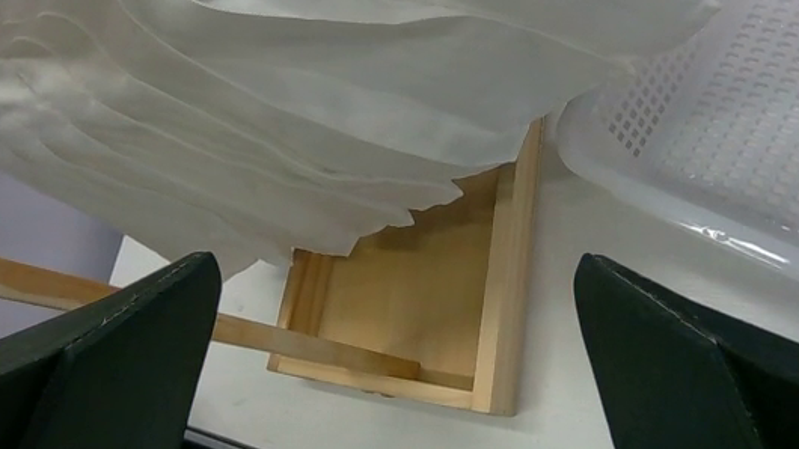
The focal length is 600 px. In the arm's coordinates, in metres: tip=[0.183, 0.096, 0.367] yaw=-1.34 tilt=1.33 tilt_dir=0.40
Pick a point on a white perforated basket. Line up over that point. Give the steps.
White perforated basket: pixel (762, 74)
Spot straight below the gripper: (670, 370)
Gap right in the picture ≈ 0.105 m
Gap up in the picture ≈ 0.217 m
Picture right, in the arm's axes = (cos(yaw), sin(yaw)) = (cos(-1.34), sin(-1.34)) = (0.229, -0.973)
Picture up, in the arm's axes = (-sin(yaw), cos(yaw)) = (0.973, 0.229)
Move = gap right × picture right + gap up × picture up = 0.105 × (0.229, -0.973) + 0.217 × (0.973, 0.229) = (0.235, -0.052) m
New position = tip + move = (0.183, 0.096) + (0.235, -0.052) = (0.418, 0.044) m
Length of the move = √(0.235² + (-0.052)²) = 0.241 m
Already lined up (within 0.02 m)? 0.241 ≥ 0.02, so no
